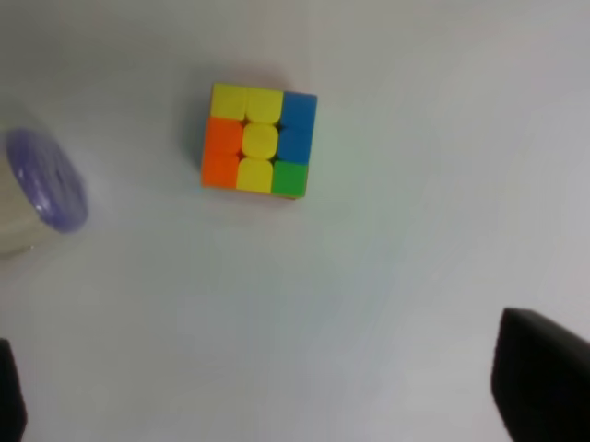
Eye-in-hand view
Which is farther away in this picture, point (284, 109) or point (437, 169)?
point (437, 169)
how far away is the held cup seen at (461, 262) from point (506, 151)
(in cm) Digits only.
not found
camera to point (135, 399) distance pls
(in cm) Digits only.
36.5
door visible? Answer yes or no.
no
